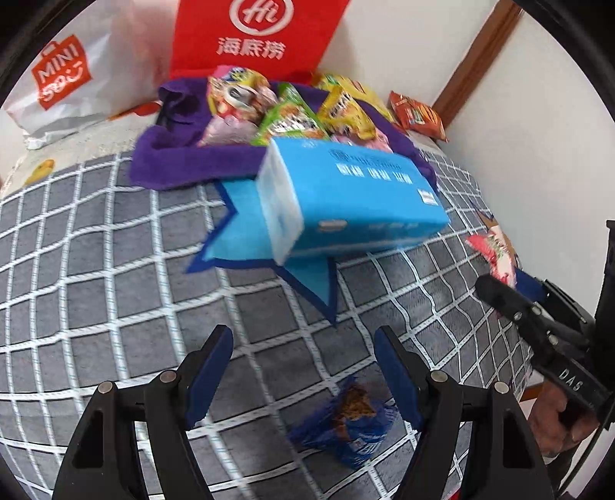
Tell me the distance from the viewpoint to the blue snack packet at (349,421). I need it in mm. 114
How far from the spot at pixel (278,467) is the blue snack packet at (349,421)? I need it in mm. 52
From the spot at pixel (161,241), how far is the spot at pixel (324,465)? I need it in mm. 190
